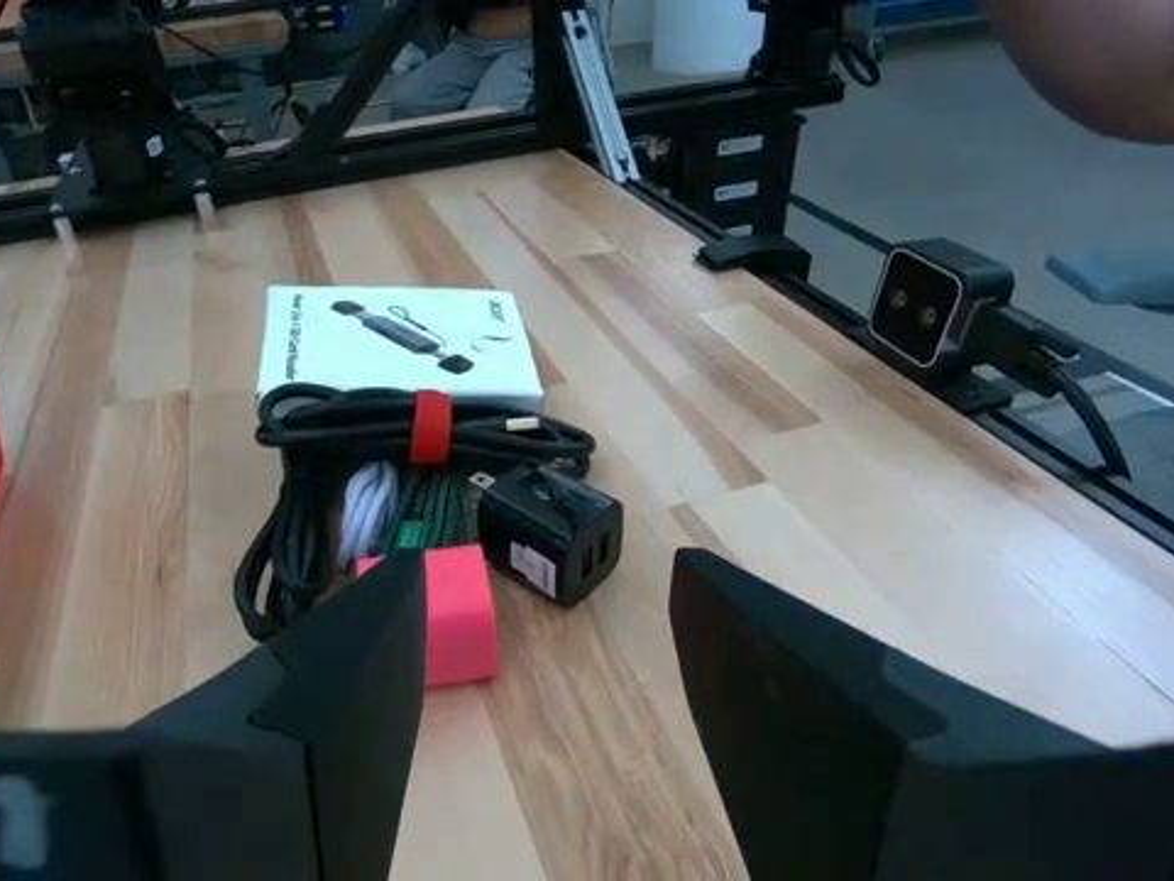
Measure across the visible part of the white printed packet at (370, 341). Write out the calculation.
Physical size ≈ 11.8 cm
Opposite edges: (262, 336), (531, 350)
Size in the image = √((531 - 262)² + (350 - 336)²) = 269 px
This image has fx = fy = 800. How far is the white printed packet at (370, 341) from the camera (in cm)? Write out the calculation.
Depth = focal length × physical size / size in the image = 800 × 11.8 / 269 = 35.1 cm
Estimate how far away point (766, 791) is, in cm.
7.9
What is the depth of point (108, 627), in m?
0.272
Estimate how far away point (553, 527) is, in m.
0.251
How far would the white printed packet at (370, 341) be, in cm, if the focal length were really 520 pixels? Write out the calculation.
Depth = focal length × physical size / size in the image = 520 × 11.8 / 269 = 22.8 cm
